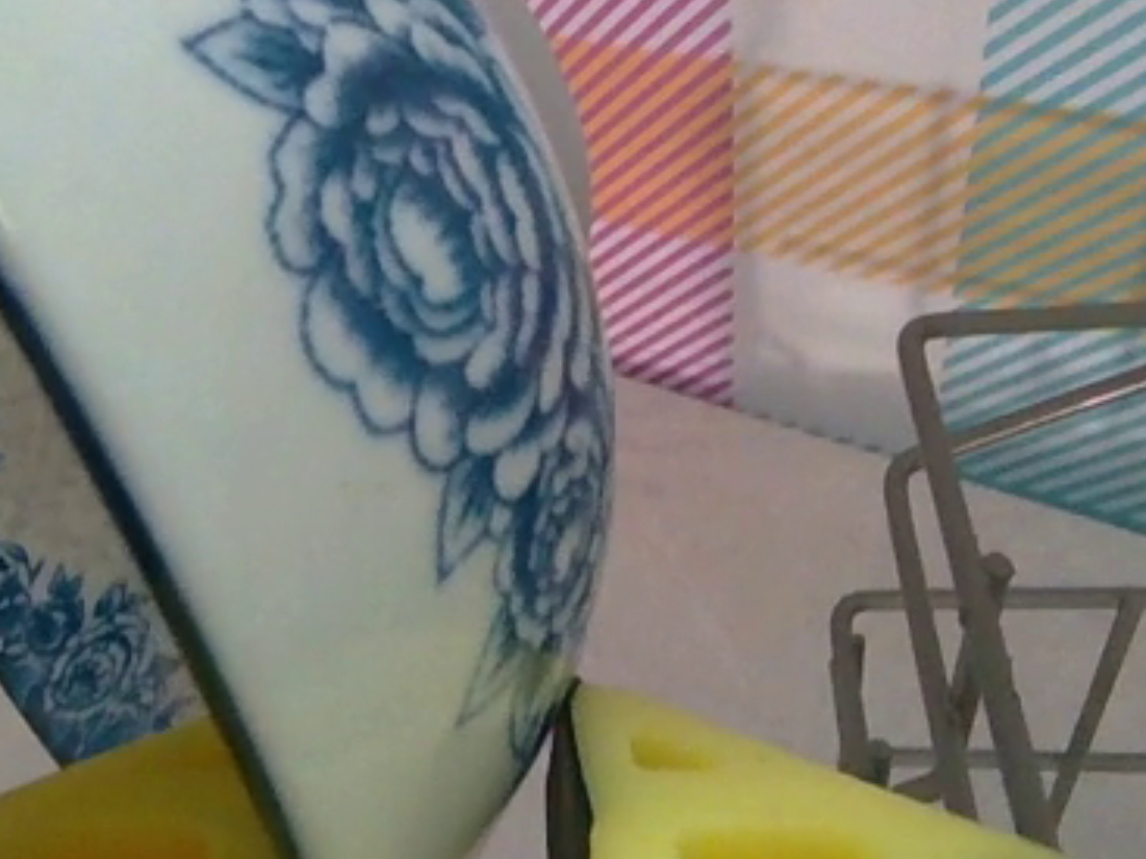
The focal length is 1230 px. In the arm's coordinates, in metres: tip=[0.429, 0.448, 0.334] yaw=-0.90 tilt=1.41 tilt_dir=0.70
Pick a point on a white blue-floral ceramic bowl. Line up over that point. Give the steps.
White blue-floral ceramic bowl: at (213, 120)
Spot straight below the gripper: (445, 751)
Gap right in the image: about 0.000 m
Gap up in the image: about -0.009 m (measured parallel to the ground, though from here the point appears above the landing spot)
Image right, in the arm's axes = (cos(yaw), sin(yaw)) = (cos(-0.90), sin(-0.90)) = (0.622, -0.783)
Image up, in the arm's axes = (-sin(yaw), cos(yaw)) = (0.783, 0.622)
Move = gap right * image right + gap up * image up = 0.000 * (0.622, -0.783) + (-0.009) * (0.783, 0.622) = (-0.007, -0.006) m
Goal = tip + move = (0.429, 0.448) + (-0.007, -0.006) = (0.422, 0.442) m
Length of the move = sqrt((-0.007)^2 + (-0.006)^2) = 0.009 m
Lined up already (within 0.02 m)? 0.009 < 0.02, so yes
